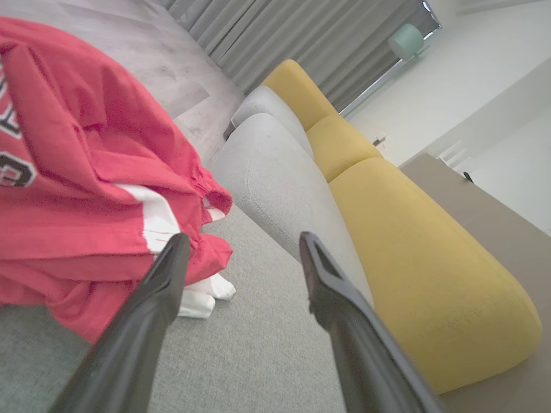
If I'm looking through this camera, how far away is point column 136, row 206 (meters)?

~0.144 m

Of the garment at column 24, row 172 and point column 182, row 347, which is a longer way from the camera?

Point column 182, row 347

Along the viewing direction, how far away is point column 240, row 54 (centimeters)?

~324.0 cm

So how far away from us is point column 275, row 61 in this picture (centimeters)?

~329.7 cm

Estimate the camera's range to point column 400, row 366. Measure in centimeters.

~6.4 cm

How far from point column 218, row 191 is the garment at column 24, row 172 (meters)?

~0.167 m

